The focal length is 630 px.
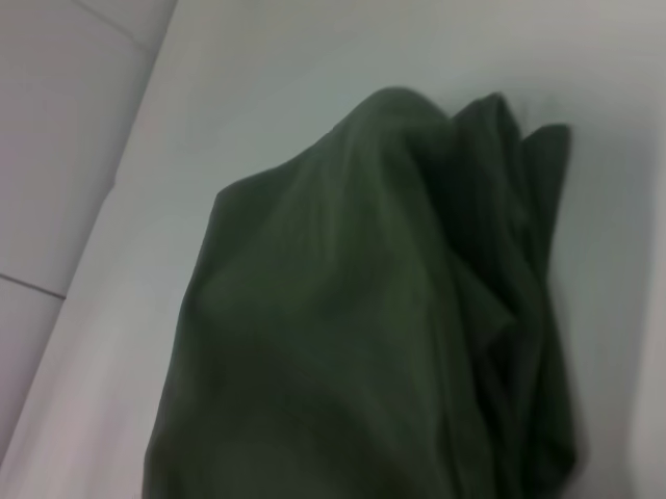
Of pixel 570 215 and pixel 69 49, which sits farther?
pixel 69 49

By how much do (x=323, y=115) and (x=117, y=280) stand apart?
336 millimetres

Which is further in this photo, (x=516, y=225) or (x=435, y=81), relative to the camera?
(x=435, y=81)

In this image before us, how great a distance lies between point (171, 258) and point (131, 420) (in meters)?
0.148

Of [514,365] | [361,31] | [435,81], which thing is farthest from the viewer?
[361,31]

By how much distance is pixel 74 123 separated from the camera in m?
0.854

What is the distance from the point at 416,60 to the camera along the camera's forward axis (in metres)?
0.386

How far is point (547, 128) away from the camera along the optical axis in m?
0.276

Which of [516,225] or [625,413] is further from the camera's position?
[516,225]

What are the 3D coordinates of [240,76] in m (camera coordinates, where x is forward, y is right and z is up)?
(0.624, -0.097, 0.174)

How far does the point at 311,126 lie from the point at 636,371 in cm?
30.5

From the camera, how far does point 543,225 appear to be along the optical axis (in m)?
0.257

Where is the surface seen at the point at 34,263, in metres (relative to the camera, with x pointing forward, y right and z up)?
(0.806, -0.385, -0.014)

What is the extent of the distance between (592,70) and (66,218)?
732mm

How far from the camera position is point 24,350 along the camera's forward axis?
788mm

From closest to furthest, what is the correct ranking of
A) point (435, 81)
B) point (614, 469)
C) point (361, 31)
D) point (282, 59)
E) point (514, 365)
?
1. point (614, 469)
2. point (514, 365)
3. point (435, 81)
4. point (361, 31)
5. point (282, 59)

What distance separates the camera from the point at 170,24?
0.946 m

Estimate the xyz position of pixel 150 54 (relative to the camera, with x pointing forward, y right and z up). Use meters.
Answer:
(0.940, -0.279, 0.293)

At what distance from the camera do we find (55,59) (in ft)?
2.775

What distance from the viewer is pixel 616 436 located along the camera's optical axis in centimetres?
20.2

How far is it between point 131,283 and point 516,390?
482 mm

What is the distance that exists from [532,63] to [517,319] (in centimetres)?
13.6

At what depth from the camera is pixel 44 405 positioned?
69.0 cm
